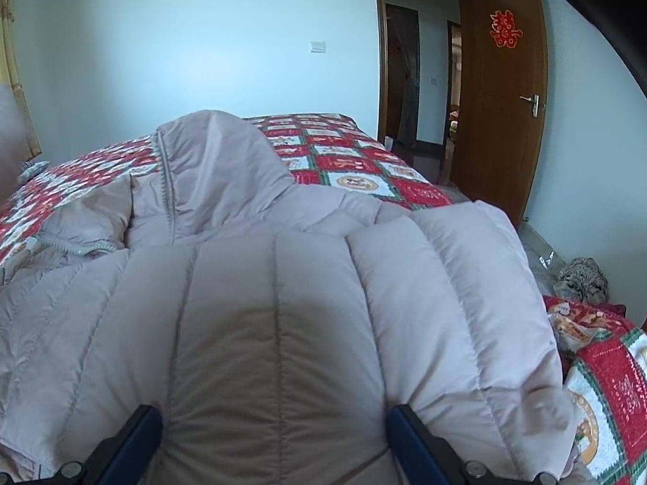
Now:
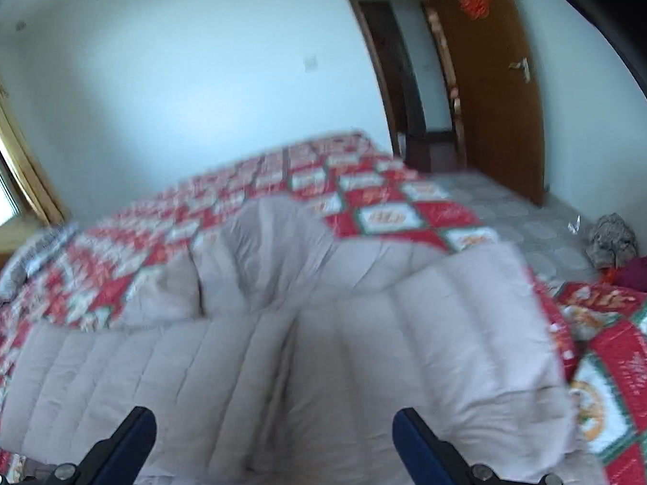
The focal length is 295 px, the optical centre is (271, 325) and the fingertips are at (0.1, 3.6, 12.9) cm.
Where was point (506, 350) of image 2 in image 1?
[497, 333]
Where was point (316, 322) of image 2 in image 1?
[246, 252]
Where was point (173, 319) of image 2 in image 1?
[89, 239]
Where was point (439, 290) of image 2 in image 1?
[411, 244]
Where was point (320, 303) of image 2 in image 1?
[257, 234]
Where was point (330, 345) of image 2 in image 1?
[258, 280]
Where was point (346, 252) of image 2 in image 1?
[304, 194]
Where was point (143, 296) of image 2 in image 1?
[64, 212]
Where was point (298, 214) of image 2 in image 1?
[257, 143]
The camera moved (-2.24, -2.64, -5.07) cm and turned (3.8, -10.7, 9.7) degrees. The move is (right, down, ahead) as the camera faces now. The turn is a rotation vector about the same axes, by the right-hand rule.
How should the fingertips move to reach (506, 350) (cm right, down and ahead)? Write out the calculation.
Same point in image 1: (497, 333)
Lens distortion: too large to triangulate
Depth by eye ~ 13.5 cm
Right of the camera ~ 14.1 cm
Down from the camera ~ 1.5 cm
Offset = (right, down, depth) - fingertips = (14.1, 1.5, 13.5) - (0.1, 3.6, 12.9) = (14.0, -2.1, 0.6) cm
If I closed now, would that point be between the fingertips? no
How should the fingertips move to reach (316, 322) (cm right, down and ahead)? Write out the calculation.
Same point in image 1: (246, 252)
Lens distortion: small
Without the rotation = (246, 252) rotated by (-3.8, 10.7, -9.7) degrees = (291, 273)
Disparity in y = 273 - 322 = -49 px
Pixels from centre = 273 - 325 = -52 px
Depth = (focal length * move down - pixels from centre * move ahead) / disparity = (295 * (-2.64) - (-52) * (-5.07)) / (-49) = (-778.8 - 263.64) / (-49) = -1042.44 / (-49) = 21.3 cm
Right of the camera = (x - centre x) * depth / focal length = (316 - 271) * 21.3 / 295 = 3.2 cm
Down from the camera = (y - centre y) * depth / focal length = (322 - 325) * 21.3 / 295 = -0.2 cm
Offset = (right, down, depth) - fingertips = (3.2, -0.2, 21.3) - (0.1, 3.6, 12.9) = (3.1, -3.8, 8.4) cm
If I closed now, would that point be between the fingertips? no
